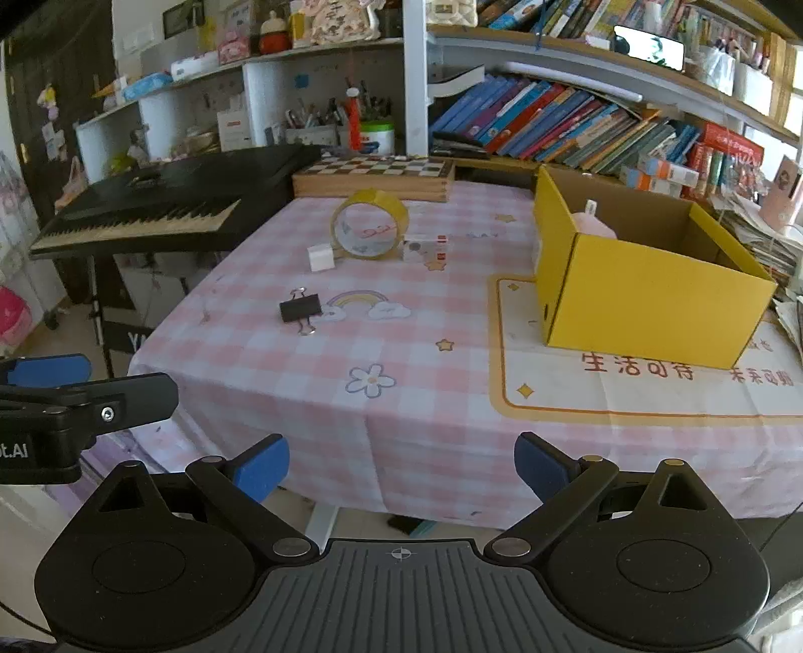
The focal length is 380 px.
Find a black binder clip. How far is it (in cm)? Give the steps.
Location: (299, 307)
Opposite edges: (294, 321), (316, 293)
Size in pixels = sqrt((316 - 294)^2 + (321 - 293)^2) = 36 px
True size ≈ 3.5 cm
Depth = focal length * true size / size in pixels = 380 * 3.5 / 36 = 36.9 cm
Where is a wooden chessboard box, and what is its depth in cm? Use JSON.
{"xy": [425, 180], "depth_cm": 59.0}
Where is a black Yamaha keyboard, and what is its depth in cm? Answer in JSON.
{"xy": [207, 202], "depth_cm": 63.4}
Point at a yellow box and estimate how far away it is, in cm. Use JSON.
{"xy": [676, 291], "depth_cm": 26.3}
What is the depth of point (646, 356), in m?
0.318
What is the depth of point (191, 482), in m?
0.077
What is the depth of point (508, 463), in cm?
28.8
